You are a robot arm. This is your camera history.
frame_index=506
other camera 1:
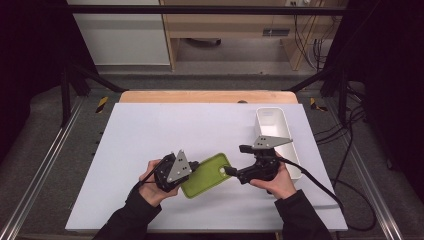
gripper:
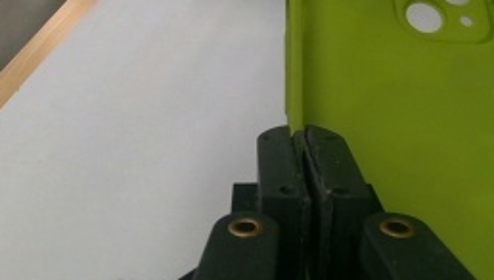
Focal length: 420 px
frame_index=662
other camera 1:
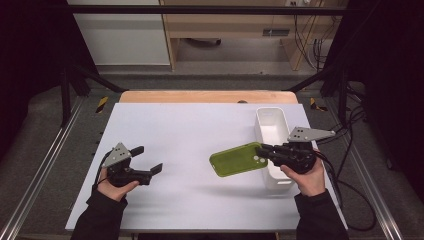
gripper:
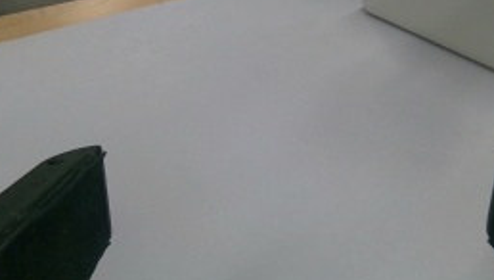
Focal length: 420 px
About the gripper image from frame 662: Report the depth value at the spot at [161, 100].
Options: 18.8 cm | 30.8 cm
30.8 cm

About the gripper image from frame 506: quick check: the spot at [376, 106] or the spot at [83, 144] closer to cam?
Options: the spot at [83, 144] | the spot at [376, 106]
the spot at [376, 106]

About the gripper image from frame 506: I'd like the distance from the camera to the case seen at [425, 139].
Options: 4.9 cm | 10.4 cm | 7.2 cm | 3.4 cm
10.4 cm

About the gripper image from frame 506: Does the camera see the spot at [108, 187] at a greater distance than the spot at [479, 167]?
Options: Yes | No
Yes

